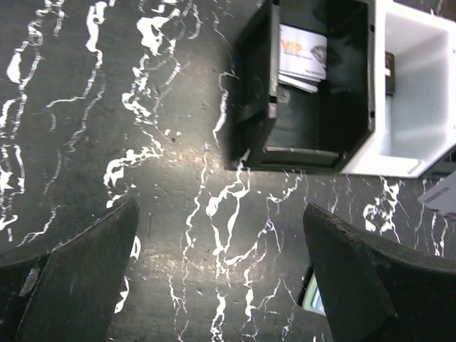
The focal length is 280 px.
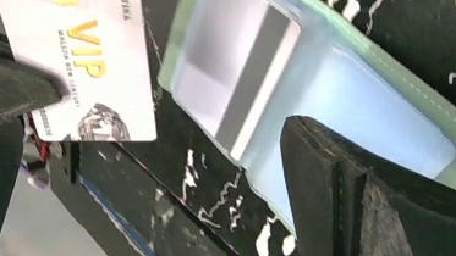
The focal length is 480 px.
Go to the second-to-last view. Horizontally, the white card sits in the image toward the right.
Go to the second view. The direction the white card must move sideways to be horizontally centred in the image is right.
